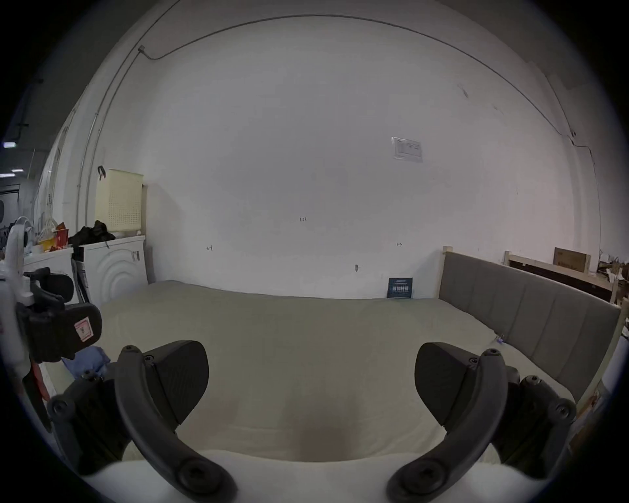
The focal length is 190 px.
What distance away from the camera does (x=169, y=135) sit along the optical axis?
3.293 feet

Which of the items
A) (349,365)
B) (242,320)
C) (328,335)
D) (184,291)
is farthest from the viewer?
(184,291)

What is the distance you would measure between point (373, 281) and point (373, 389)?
77.8 cm

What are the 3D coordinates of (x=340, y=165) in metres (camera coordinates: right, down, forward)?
(0.153, -0.519, 1.033)

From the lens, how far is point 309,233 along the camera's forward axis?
1.094m

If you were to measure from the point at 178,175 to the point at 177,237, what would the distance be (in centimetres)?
46.3

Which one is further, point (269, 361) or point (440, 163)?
point (440, 163)

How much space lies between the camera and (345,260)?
3.641 feet

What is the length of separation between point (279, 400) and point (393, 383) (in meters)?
0.310

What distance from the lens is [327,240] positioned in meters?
1.097

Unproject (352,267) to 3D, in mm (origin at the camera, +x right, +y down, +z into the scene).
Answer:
(229, 94, 1114)

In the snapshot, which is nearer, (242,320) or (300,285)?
(242,320)

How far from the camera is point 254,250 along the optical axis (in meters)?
1.115

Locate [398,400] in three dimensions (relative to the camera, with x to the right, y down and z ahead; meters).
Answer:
(0.212, 0.379, 0.342)

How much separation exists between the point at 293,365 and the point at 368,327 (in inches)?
14.86

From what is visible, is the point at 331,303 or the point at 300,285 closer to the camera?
the point at 331,303

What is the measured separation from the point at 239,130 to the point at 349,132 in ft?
2.341

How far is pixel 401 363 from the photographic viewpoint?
490mm

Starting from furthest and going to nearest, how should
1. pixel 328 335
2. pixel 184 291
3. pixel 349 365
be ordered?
pixel 184 291, pixel 328 335, pixel 349 365

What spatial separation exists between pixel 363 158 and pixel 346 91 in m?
0.528

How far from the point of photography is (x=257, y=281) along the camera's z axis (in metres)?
1.138

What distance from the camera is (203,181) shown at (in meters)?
1.062

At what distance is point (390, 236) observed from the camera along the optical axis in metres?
1.084
